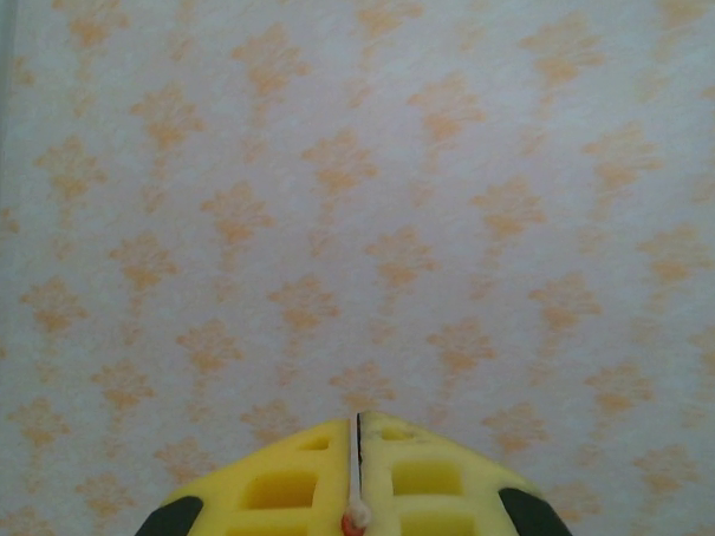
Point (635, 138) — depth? about 0.359 meters
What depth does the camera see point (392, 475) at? about 0.071 meters
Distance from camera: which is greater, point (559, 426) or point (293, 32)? point (559, 426)
